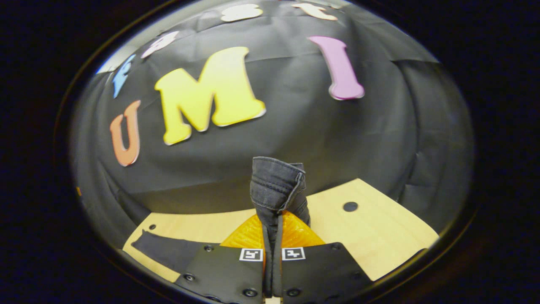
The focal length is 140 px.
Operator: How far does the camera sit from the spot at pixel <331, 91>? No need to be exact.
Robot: 0.36 m
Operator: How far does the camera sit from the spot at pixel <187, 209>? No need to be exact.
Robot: 0.43 m
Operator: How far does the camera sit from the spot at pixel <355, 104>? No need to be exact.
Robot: 0.38 m
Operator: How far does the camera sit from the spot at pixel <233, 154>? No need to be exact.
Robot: 0.39 m
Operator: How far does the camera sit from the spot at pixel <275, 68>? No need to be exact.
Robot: 0.33 m
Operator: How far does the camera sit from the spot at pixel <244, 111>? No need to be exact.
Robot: 0.36 m
